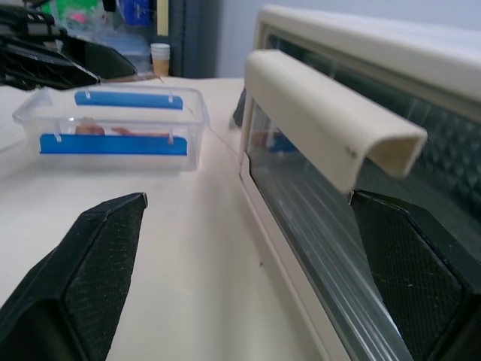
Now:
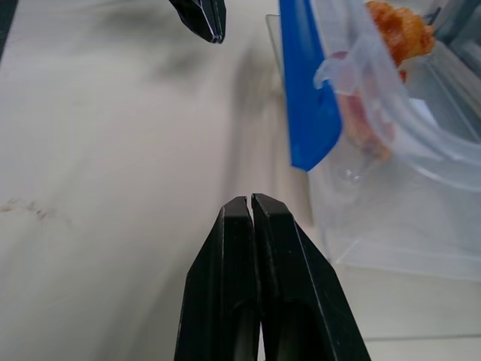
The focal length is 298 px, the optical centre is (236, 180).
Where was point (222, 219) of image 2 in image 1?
on the gripper
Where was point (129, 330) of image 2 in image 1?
out of view
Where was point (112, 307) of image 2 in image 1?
out of view
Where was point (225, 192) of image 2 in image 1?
out of view
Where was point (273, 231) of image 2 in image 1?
on the gripper
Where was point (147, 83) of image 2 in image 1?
out of view
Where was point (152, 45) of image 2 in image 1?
out of view
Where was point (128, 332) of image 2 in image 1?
out of view
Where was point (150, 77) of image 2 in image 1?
out of view
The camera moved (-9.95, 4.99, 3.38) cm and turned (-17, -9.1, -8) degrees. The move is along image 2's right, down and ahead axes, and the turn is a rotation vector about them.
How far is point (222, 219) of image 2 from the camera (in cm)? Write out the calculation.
Same point in image 1: it moves with the camera, so can't triangulate
Depth by eye ≈ 7.7 cm
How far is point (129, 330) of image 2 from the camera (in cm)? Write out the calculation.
Same point in image 1: out of view, so can't triangulate
Depth by eye ≈ 11.9 cm
